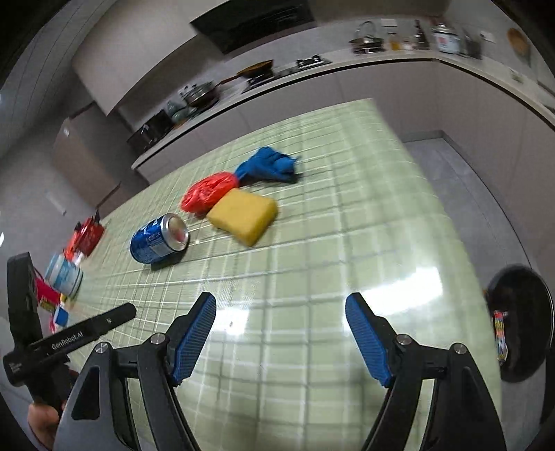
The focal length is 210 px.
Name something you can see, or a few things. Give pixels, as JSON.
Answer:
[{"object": "dark round bin", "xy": [520, 323]}]

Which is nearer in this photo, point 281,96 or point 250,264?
point 250,264

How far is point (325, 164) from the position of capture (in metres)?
0.309

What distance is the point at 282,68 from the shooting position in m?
1.467

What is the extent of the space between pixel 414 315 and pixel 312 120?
437mm

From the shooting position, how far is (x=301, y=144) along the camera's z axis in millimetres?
376

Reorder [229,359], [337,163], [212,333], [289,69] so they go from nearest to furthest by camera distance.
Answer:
[229,359]
[212,333]
[337,163]
[289,69]

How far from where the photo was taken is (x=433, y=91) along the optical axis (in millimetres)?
1054

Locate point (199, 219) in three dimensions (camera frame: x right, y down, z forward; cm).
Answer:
(-14.3, -3.5, 36.3)

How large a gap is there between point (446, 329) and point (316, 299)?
127 mm

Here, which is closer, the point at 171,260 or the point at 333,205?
the point at 333,205

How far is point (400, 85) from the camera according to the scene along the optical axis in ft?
3.636

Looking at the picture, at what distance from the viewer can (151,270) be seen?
340 mm

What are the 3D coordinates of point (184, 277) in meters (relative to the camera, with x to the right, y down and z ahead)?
(-0.140, 0.056, 0.290)

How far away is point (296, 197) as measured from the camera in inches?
11.41

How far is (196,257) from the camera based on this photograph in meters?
0.305

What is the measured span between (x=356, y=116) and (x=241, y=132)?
143.5 cm

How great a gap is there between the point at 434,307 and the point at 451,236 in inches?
3.14
